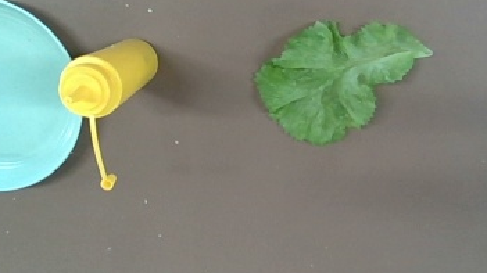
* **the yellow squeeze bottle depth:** 38.7 cm
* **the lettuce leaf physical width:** 14.1 cm
